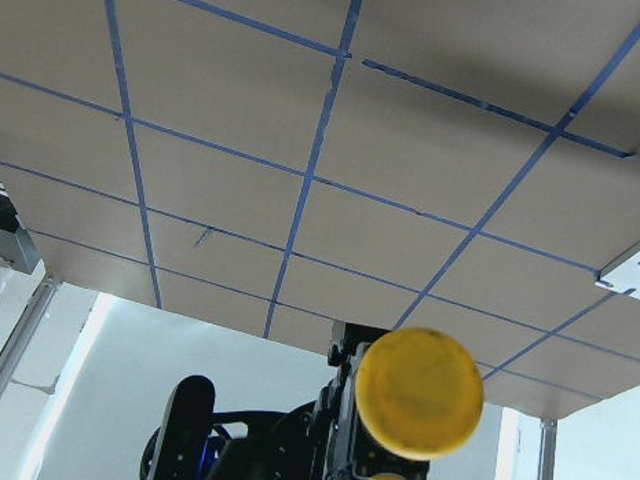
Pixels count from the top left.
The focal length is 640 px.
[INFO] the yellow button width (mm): 36
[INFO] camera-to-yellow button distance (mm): 178
